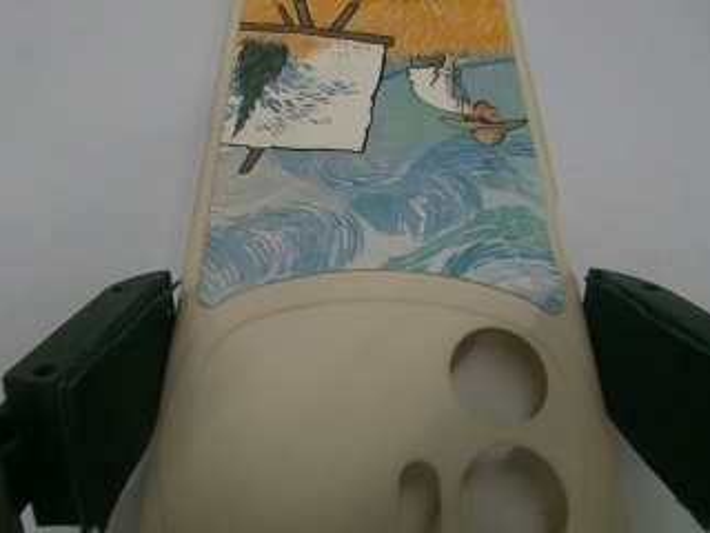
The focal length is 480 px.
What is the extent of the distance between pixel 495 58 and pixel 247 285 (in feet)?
0.256

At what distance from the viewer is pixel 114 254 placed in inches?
4.32

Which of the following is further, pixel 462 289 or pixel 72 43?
pixel 72 43

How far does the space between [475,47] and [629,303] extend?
0.069m

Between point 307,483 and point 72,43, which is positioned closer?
point 307,483

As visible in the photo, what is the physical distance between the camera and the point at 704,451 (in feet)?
0.220

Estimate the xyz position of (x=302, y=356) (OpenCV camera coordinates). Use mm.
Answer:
(-9, 15, 79)

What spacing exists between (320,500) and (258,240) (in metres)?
0.045

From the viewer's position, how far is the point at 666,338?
7.2cm

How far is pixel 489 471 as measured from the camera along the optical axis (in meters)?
0.078

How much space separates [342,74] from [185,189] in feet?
0.157

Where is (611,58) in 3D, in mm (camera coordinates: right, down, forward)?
(75, -61, 145)

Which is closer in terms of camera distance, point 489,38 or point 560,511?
point 560,511

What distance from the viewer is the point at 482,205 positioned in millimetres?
92

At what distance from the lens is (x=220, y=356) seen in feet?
0.258

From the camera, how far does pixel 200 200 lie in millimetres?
92

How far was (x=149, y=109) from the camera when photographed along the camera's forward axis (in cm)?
12.9
